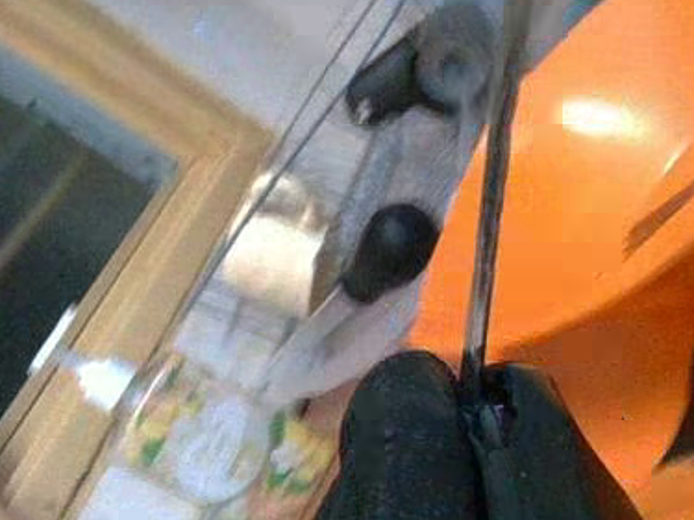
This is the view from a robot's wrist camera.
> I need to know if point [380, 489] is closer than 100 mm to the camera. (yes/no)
yes
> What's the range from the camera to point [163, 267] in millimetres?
about 655 mm
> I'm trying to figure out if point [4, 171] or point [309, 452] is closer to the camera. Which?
point [309, 452]
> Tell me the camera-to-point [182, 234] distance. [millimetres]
about 683 mm
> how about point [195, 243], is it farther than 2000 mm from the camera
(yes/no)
no
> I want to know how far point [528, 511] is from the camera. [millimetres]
about 63 mm
